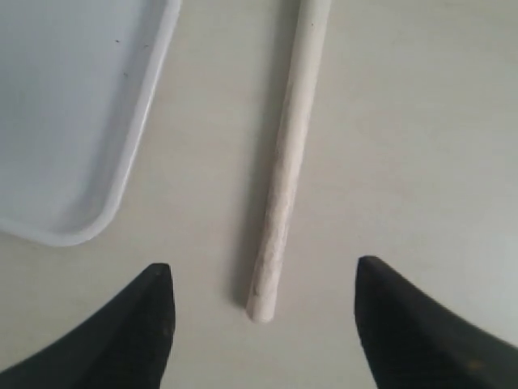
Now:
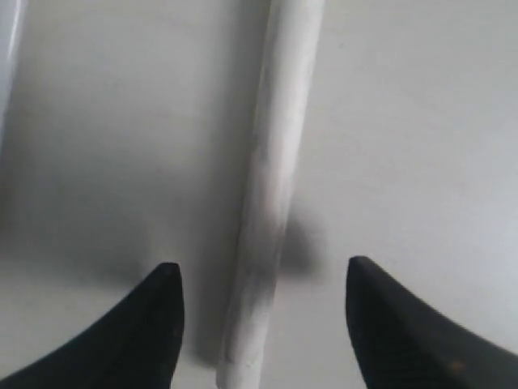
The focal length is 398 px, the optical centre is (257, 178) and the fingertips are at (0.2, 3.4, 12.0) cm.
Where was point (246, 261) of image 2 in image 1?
[267, 231]
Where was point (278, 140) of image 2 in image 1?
[290, 156]
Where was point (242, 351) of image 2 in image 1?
[263, 287]
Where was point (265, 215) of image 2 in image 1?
[280, 202]
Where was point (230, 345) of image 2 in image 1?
[256, 283]
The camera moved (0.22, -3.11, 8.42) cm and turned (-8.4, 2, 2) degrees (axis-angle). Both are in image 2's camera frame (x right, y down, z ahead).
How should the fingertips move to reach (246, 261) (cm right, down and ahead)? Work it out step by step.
Match in image 1: (267, 231)
Lens distortion: small
With the camera's turn undone = (267, 231) rotated by (8.4, -2, -2) degrees = (254, 172)
Shift in y = 172 - 261 = -89 px
Pixels from centre = 172 - 178 = -6 px
Depth = (focal length * move down - pixels from centre * move ahead) / shift = (398 * (-3.11) - (-6) * 8.42) / (-89) = (-1237.78 - (-50.52)) / (-89) = -1187.26 / (-89) = 13.3 cm
Right of the camera = (x - centre x) * depth / focal length = (246 - 257) * 13.3 / 398 = -0.4 cm
Down from the camera = (y - centre y) * depth / focal length = (261 - 178) * 13.3 / 398 = 2.8 cm
Offset = (right, down, depth) - fingertips = (-0.4, 2.8, 13.3) - (0.2, 3.4, 12.0) = (-0.6, -0.6, 1.3) cm
Between the fingers? no
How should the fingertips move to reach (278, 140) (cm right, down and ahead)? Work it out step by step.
Match in image 1: (290, 156)
Lens distortion: small
With the camera's turn undone = (290, 156) rotated by (8.4, -2, -2) degrees = (275, 96)
Shift in y = 96 - 140 = -44 px
Pixels from centre = 96 - 178 = -82 px
Depth = (focal length * move down - pixels from centre * move ahead) / shift = (398 * (-3.11) - (-82) * 8.42) / (-44) = (-1237.78 - (-690.44)) / (-44) = -547.34 / (-44) = 12.4 cm
Right of the camera = (x - centre x) * depth / focal length = (278 - 257) * 12.4 / 398 = 0.7 cm
Down from the camera = (y - centre y) * depth / focal length = (140 - 178) * 12.4 / 398 = -1.2 cm
Offset = (right, down, depth) - fingertips = (0.7, -1.2, 12.4) - (0.2, 3.4, 12.0) = (0.5, -4.6, 0.4) cm
Between the fingers? no
